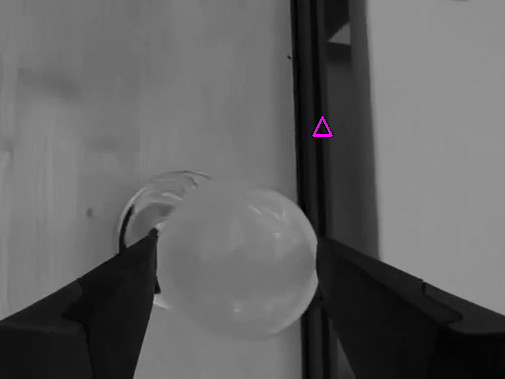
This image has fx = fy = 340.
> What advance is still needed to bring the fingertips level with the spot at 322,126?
Roughly 16.7 cm.
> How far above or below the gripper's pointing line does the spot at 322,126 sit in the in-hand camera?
The spot at 322,126 is 0.9 cm up.
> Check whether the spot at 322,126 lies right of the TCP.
Yes.
